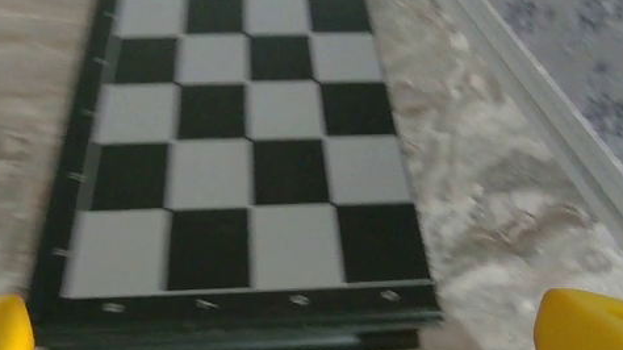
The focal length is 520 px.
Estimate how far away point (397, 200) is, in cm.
25.2
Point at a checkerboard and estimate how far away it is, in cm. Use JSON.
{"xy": [231, 201], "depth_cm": 24.9}
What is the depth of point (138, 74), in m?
0.296
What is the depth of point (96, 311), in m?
0.215
